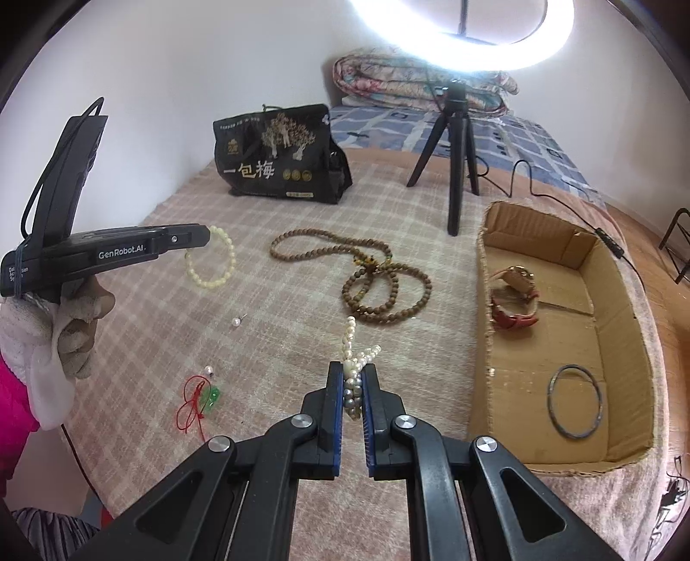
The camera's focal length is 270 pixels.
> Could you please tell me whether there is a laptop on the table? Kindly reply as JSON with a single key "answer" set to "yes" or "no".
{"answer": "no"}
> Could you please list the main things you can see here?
I can see a cardboard box, a dark bangle, a strap-like accessory, beaded jewellery, a green ornament on red cord, a black bag, a ring light on a tripod, folded bedding and two gripper devices.
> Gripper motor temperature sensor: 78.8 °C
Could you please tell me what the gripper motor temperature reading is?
78.8 °C
> So how far away from us is the point at (480,166) in this picture? Answer in metres.
Close to 0.443 metres.
> Which one is closer up, the black snack bag at (280,156) or the red-strapped watch at (515,298)?
The red-strapped watch is nearer the lens.
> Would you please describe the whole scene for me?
A gripper is holding a strand of pearl-like beads above a table covered with a checked cloth, where other beaded jewellery is laid out. An open cardboard box with a few accessories inside sits on the right, and a black bag and a lit ring light on a tripod stand towards the back. On the left, a gloved hand holds another device marked GenRobot.AI.
